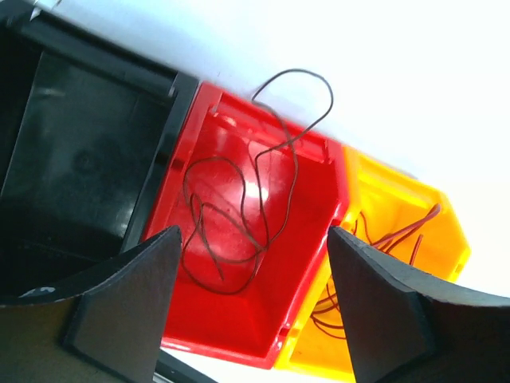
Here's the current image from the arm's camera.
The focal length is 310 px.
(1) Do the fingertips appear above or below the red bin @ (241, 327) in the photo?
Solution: The fingertips appear above the red bin @ (241, 327) in the photo.
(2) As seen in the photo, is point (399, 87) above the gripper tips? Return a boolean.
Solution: True.
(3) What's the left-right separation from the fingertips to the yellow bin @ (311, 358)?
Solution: For the fingers to line up with the yellow bin @ (311, 358), the hand should shift 4.8 centimetres right.
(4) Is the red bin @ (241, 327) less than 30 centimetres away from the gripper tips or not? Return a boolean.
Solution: True
